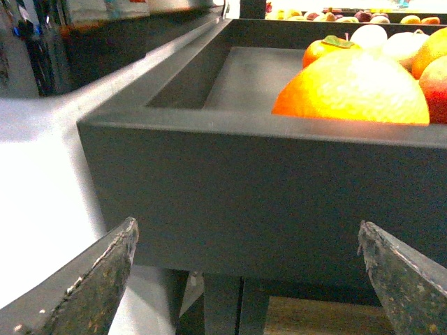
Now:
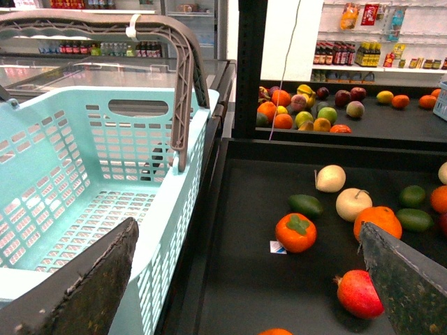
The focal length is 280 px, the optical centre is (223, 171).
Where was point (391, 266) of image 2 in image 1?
on the gripper
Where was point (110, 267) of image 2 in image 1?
on the gripper
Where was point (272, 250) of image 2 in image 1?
hidden
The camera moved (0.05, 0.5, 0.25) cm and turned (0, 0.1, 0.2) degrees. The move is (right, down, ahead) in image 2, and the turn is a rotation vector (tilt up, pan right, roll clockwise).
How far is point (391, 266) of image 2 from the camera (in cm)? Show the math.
Match in image 1: it moves with the camera, so can't triangulate
Depth ≈ 8.4 cm
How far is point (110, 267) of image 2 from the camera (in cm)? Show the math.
Match in image 1: it moves with the camera, so can't triangulate
Depth ≈ 8.0 cm
